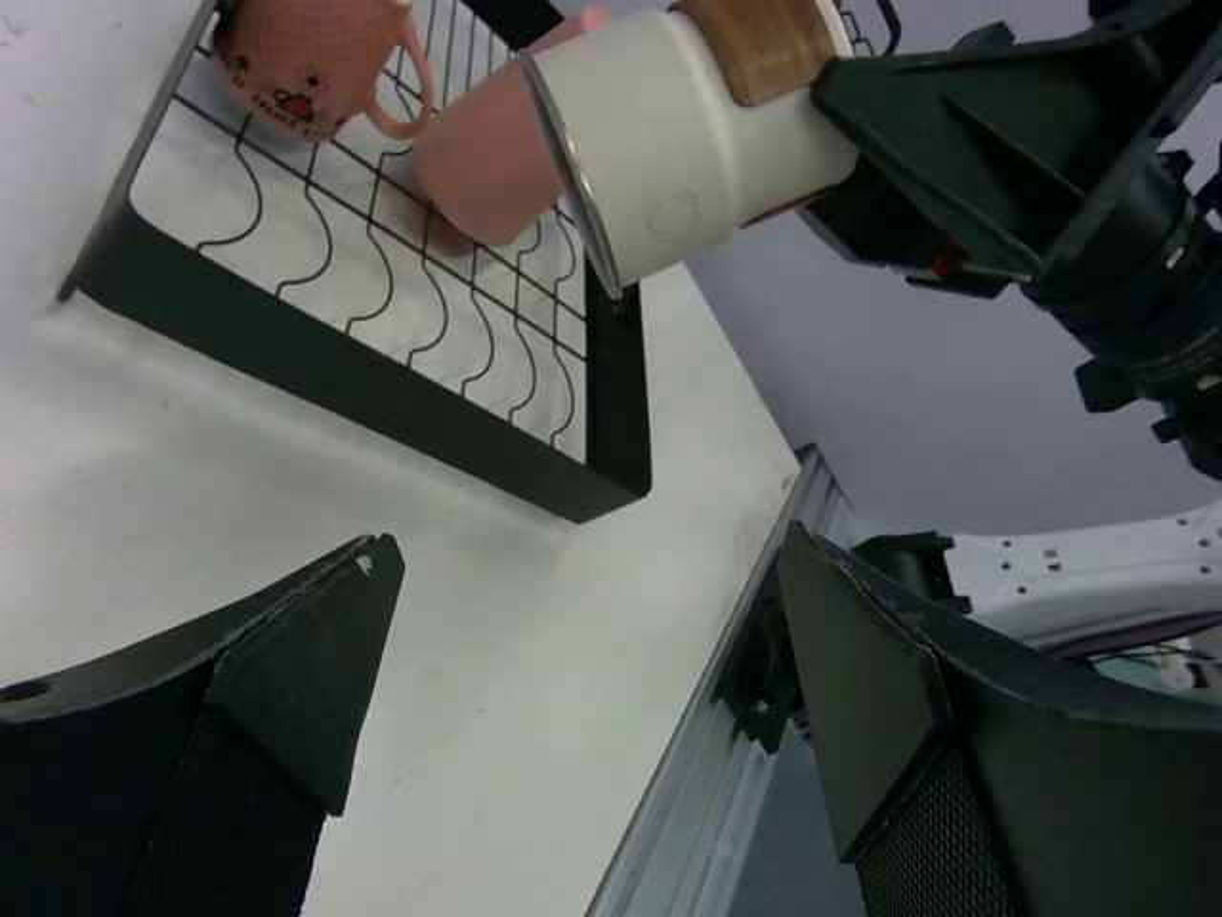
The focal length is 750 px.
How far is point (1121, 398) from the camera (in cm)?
31.7
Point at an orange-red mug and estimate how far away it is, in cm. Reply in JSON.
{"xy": [302, 62], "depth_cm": 33.6}
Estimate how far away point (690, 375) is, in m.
0.679
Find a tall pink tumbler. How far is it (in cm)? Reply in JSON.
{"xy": [485, 170], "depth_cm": 41.1}
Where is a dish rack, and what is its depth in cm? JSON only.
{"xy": [298, 262], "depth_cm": 35.7}
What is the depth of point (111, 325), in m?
0.295
